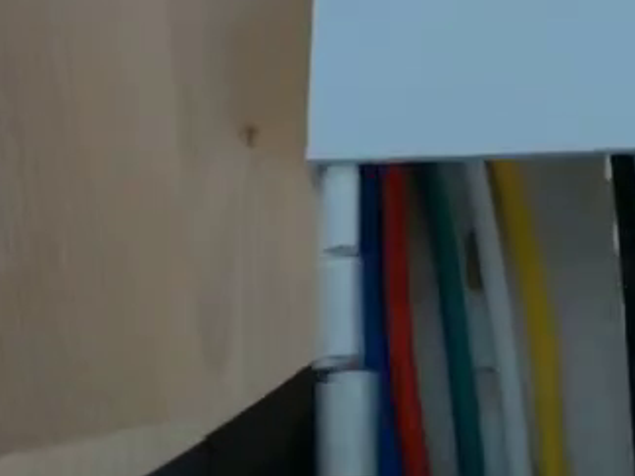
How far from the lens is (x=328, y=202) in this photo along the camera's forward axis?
0.287 feet

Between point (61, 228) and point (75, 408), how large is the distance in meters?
0.040

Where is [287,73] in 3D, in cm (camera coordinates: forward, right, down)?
(15.6, -0.6, -3.8)

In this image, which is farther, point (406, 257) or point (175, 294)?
point (175, 294)

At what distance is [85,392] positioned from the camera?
136 mm

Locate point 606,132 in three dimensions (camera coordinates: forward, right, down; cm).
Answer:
(7.9, 3.7, -1.4)

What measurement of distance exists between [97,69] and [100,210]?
0.039 meters

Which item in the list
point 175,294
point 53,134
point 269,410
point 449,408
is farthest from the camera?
point 53,134

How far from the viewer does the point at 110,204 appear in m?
0.152

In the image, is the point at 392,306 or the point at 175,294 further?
the point at 175,294

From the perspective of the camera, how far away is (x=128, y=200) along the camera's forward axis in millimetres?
151

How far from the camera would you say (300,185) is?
14.4 cm

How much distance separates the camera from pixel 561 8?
8.6 centimetres

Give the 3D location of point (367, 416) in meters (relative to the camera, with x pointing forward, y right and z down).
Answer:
(0.083, 0.007, 0.023)

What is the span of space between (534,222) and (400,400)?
4.2 centimetres

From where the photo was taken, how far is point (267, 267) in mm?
137

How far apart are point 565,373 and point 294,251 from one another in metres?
0.061

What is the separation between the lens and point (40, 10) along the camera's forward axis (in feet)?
0.591

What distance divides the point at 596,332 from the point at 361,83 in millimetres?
60

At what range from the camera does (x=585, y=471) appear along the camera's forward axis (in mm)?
99

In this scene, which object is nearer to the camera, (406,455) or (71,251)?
(406,455)

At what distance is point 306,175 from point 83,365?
0.061m

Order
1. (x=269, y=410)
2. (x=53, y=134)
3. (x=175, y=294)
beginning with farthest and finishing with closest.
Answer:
(x=53, y=134)
(x=175, y=294)
(x=269, y=410)
